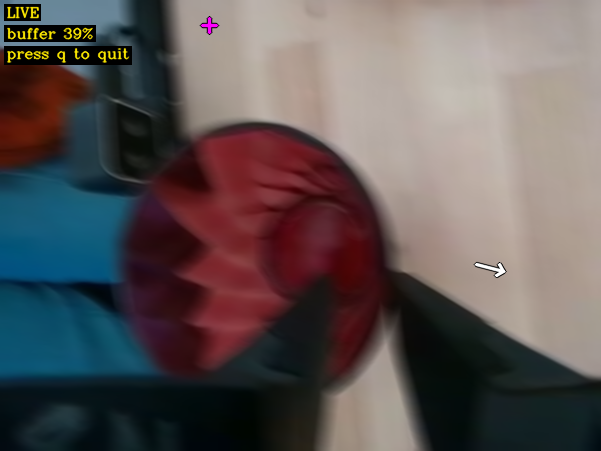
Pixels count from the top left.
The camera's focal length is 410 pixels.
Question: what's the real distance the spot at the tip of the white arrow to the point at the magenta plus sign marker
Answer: 22.5 centimetres.

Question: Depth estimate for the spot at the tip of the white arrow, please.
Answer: 20.4 centimetres.

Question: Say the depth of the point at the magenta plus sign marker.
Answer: 25.5 centimetres.

